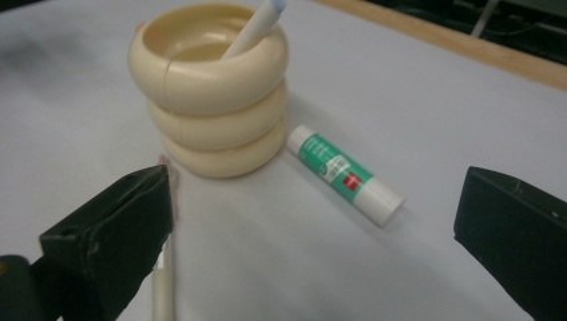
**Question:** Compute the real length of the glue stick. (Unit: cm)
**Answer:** ~9.6 centimeters

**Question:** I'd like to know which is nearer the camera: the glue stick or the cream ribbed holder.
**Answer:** the cream ribbed holder

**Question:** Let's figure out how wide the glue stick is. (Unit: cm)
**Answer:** ~2.3 centimeters

